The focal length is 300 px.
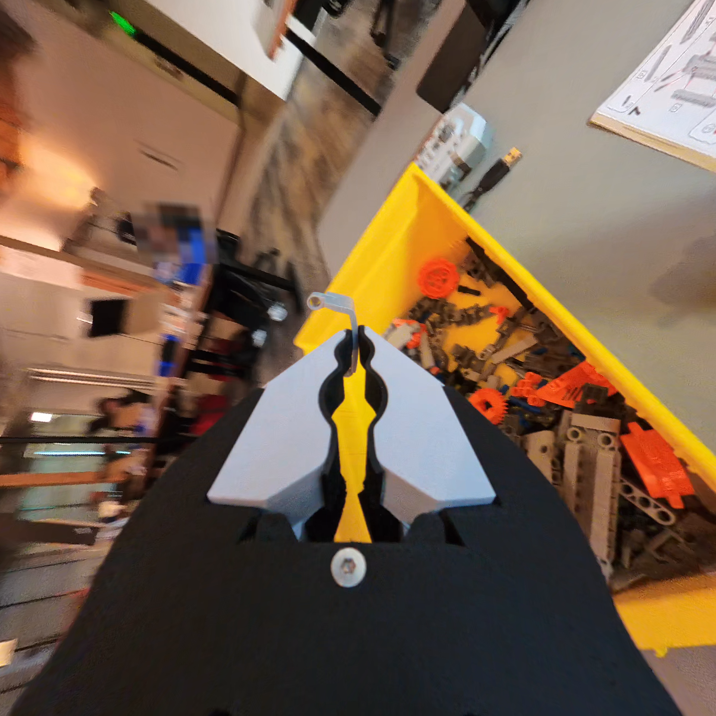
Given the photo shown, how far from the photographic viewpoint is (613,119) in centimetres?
21.7

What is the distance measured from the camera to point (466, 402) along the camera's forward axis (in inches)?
3.53

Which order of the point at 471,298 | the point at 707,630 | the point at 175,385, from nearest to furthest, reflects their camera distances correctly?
the point at 707,630, the point at 471,298, the point at 175,385

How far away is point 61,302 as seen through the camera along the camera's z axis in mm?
4844

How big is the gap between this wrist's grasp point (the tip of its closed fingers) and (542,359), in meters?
0.152

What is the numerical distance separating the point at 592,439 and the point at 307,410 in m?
0.172

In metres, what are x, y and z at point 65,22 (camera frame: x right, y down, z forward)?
(-4.241, -4.863, 4.360)

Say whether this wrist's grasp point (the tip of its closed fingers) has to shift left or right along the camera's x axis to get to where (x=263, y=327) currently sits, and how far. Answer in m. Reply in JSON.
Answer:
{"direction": "left", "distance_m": 0.871}

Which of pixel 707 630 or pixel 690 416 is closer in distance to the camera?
pixel 707 630

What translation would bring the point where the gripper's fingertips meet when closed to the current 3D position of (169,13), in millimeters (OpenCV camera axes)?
(-1810, -3296, 2732)

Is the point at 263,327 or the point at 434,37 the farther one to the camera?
the point at 263,327

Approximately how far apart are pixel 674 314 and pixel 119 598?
26.7 centimetres

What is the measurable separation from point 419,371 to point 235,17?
15.080 ft

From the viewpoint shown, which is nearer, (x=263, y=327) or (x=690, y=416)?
(x=690, y=416)

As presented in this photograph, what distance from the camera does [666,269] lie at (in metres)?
0.182

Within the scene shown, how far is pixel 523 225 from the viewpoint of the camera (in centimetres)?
26.0

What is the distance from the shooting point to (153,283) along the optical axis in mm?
2942

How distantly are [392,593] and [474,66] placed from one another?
1.566 feet

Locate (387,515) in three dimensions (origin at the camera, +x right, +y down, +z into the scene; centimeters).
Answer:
(2.3, 12.4, 23.6)

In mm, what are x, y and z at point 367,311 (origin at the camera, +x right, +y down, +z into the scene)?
(11, -51, 332)

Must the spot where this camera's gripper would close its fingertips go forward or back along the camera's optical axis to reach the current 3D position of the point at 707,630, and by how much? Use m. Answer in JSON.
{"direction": "back", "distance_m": 0.036}

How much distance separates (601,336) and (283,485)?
23.0 cm

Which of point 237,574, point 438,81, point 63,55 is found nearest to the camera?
point 237,574

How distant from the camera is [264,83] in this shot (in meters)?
3.452

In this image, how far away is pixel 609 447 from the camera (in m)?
0.160

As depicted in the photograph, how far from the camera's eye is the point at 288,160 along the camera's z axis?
3.268 meters

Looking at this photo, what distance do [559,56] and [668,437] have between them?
333 mm
